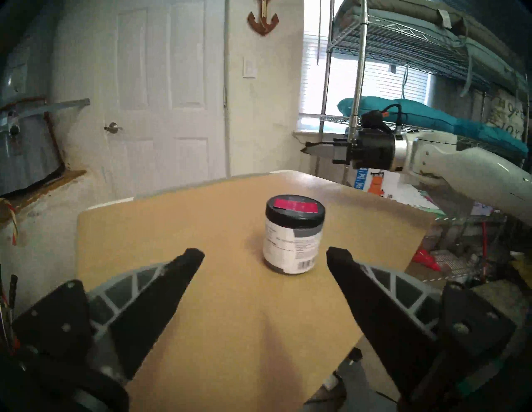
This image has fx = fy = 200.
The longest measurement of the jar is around 9.9cm.
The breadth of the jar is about 6.6cm.
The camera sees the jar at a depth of 22.3cm.
